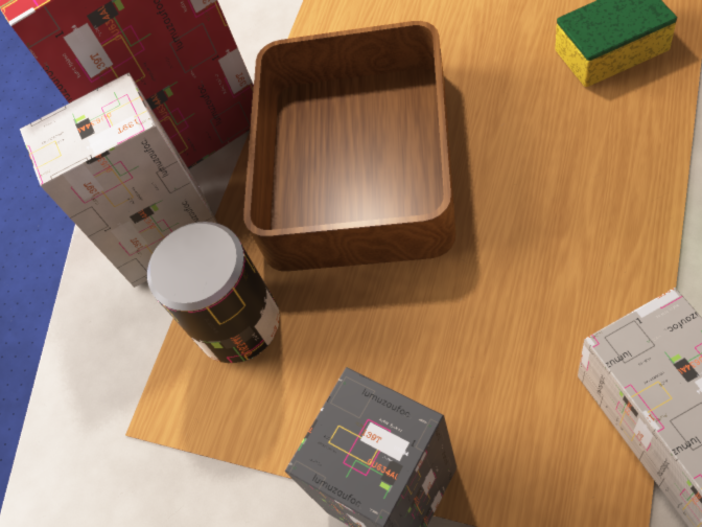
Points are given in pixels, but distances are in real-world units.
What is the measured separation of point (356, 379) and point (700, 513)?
23.1 centimetres

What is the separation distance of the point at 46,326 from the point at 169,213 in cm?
102.6

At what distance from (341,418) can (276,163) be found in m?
0.33

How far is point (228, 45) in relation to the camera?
0.68 meters

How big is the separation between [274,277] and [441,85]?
0.22 m

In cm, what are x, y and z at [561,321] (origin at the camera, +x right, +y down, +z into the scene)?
(16.4, 4.5, 61.7)

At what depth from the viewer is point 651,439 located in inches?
20.07

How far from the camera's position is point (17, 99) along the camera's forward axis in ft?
6.18

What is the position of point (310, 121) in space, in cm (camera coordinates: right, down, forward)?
(-3.9, -13.6, 75.6)

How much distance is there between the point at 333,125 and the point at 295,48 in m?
0.08

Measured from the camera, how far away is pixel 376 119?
74.2cm

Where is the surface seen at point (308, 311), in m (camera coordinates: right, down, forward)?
(-0.036, 0.040, 0.661)

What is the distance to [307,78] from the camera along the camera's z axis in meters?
0.77

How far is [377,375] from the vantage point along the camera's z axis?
622 mm

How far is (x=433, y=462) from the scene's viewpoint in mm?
495

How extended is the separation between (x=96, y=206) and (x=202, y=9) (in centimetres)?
18.2

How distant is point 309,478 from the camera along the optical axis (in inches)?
18.36

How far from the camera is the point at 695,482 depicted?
0.48m
